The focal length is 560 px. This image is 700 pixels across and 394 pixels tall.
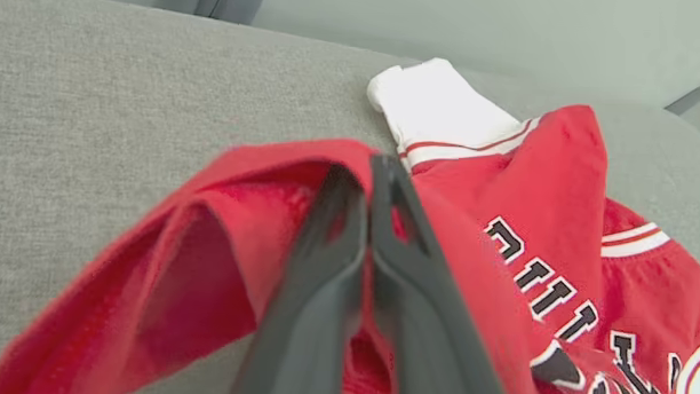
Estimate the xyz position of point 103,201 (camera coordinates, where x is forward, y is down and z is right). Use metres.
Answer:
(0.225, 0.002, -0.099)

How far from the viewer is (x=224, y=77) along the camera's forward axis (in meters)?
0.30

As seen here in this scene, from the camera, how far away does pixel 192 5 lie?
60.0cm

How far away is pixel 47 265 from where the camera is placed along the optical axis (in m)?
0.20

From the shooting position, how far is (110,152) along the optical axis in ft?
0.78

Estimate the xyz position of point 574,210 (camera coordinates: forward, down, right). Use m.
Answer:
(0.336, 0.008, 0.134)

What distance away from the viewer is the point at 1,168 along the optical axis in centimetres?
21.0

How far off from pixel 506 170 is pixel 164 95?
0.20 meters

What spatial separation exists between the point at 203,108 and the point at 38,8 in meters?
0.09

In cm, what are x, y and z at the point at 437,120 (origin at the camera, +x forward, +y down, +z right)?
(35.6, -4.9, 5.6)

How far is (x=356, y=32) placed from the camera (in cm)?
70.2

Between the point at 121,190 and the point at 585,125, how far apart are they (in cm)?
29.3

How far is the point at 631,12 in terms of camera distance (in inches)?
30.86

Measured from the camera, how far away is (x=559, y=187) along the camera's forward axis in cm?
34.4

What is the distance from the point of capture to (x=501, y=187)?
326 millimetres

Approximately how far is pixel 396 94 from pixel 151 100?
15.0 centimetres
